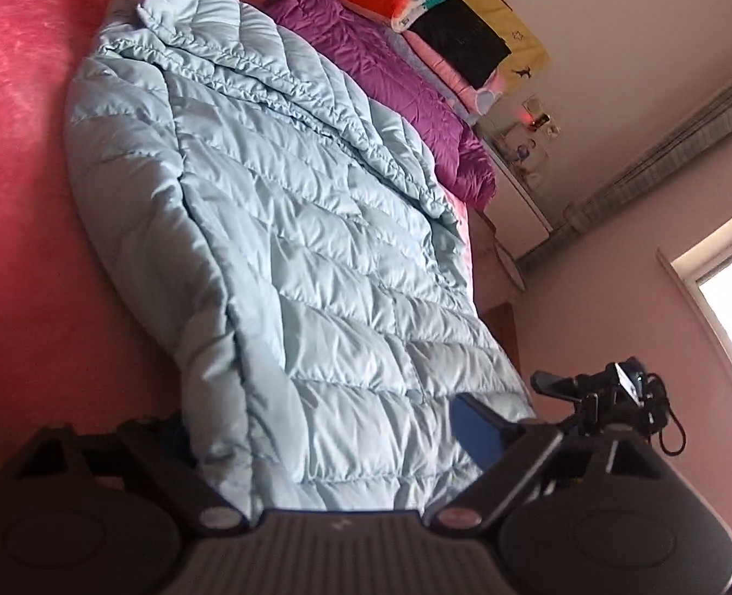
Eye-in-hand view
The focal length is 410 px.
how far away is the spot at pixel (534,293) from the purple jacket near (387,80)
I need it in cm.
approx. 154.2 cm
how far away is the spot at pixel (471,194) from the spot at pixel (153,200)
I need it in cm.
approx. 60.5 cm
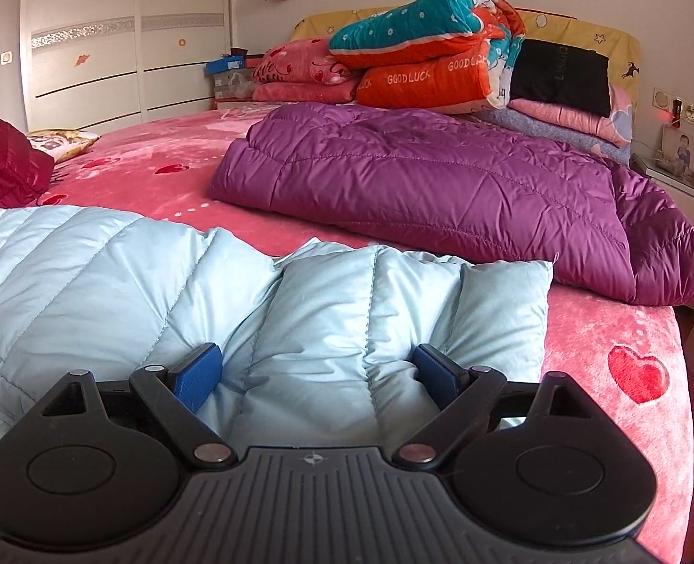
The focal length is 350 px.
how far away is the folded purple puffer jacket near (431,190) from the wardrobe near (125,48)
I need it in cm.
approx. 251.2 cm
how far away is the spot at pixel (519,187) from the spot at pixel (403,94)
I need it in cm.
approx. 107.8 cm
